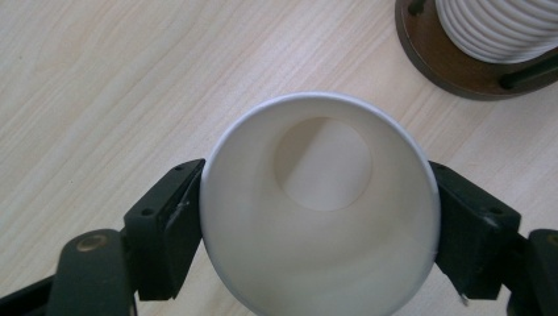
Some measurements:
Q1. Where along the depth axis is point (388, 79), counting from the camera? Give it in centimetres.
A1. The range from the camera to point (388, 79) is 17.1 cm.

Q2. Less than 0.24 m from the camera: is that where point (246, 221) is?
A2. yes

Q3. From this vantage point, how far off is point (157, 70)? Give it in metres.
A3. Point (157, 70) lies at roughly 0.177 m from the camera.

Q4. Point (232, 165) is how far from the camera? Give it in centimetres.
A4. Point (232, 165) sits 9.2 cm from the camera.

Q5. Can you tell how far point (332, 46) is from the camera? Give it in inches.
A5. The z-distance from the camera to point (332, 46) is 6.8 in.

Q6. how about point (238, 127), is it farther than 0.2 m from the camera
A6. no

